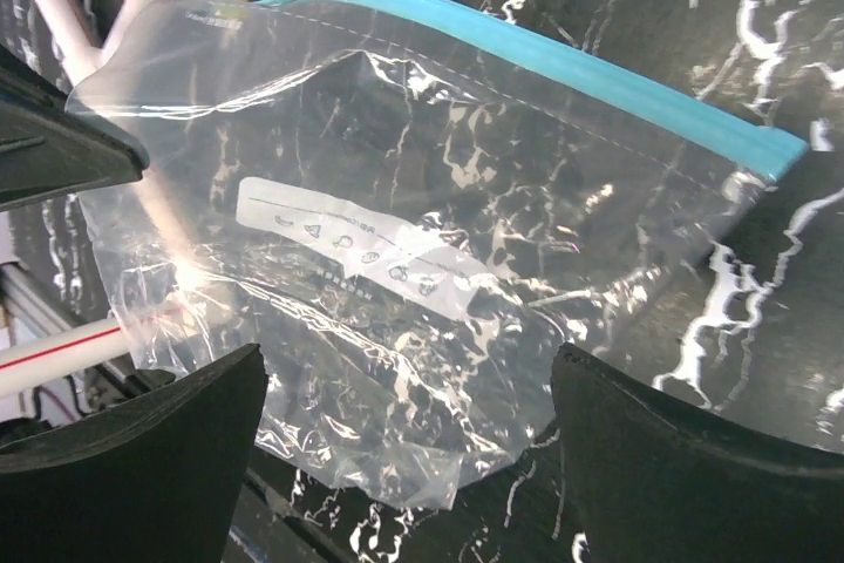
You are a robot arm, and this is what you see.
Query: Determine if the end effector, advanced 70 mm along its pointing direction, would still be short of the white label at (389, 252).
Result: Yes.
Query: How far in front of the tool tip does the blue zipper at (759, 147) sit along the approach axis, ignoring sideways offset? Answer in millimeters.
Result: Approximately 76 mm.
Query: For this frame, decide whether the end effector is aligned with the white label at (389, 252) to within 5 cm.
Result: No.
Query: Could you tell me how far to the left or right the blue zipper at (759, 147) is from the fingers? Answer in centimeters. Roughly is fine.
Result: Right 13 cm.
